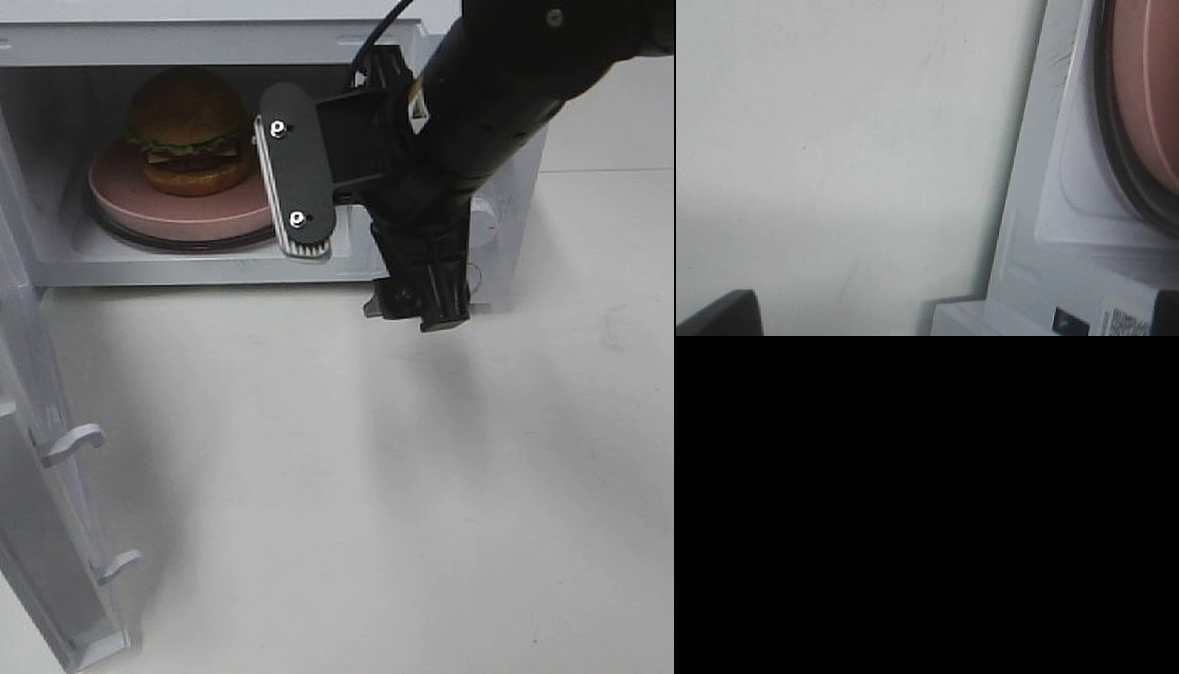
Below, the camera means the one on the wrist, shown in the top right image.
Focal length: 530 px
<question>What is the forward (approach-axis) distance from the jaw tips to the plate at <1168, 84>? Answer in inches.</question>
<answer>Roughly 7.1 inches</answer>
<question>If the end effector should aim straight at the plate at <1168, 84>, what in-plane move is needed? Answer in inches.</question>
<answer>Right 4.6 inches / up 0.9 inches</answer>
